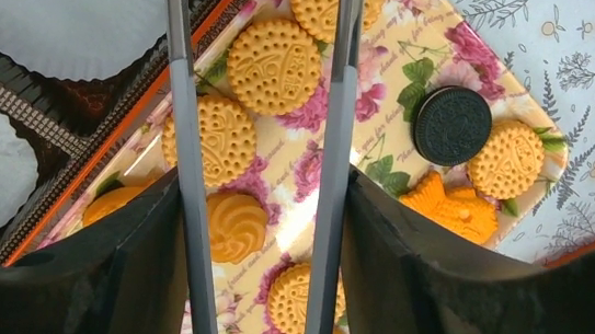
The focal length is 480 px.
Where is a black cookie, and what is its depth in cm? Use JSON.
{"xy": [452, 125], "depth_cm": 26.4}
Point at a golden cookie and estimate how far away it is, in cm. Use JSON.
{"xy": [274, 56], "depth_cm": 23.6}
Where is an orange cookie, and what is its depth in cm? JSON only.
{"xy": [235, 209], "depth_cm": 25.5}
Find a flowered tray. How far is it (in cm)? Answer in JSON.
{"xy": [425, 53], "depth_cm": 26.4}
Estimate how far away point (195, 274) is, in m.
0.119
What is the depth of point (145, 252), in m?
0.086
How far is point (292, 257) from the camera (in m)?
0.281
